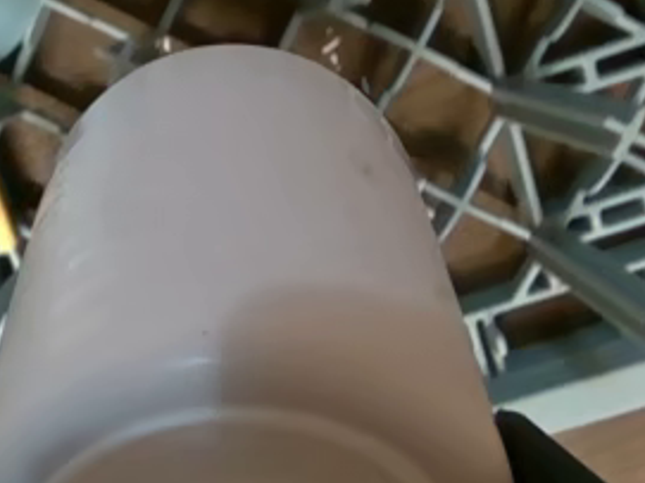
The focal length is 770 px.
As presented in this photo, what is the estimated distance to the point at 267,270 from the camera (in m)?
0.08

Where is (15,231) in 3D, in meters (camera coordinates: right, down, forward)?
(-0.104, -0.003, 0.250)

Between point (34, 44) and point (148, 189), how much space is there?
17.9 cm

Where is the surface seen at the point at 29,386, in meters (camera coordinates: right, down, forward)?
(-0.028, 0.014, 0.071)

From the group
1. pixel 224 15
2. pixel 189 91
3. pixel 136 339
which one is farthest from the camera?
pixel 224 15

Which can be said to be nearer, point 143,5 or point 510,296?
point 143,5

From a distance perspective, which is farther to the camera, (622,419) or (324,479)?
(622,419)

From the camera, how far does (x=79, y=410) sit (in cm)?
6.7

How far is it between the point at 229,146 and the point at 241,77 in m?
0.02

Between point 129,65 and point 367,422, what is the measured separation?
0.21m

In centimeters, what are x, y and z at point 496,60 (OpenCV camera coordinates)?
(5.5, -5.9, 25.7)

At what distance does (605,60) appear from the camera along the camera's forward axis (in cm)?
26.2

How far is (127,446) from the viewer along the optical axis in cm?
6.7

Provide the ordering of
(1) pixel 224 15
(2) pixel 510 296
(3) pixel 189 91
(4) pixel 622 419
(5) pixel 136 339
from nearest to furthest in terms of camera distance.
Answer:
(5) pixel 136 339
(3) pixel 189 91
(1) pixel 224 15
(2) pixel 510 296
(4) pixel 622 419

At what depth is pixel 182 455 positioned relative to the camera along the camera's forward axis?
67mm

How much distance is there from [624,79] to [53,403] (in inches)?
9.48

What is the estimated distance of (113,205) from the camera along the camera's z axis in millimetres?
90

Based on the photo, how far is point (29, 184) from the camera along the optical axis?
0.26m

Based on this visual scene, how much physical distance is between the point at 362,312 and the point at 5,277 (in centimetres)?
21.9

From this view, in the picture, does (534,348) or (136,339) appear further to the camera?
(534,348)

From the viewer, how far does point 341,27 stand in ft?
0.84

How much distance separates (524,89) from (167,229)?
187 mm

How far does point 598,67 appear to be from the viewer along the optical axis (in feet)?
0.86
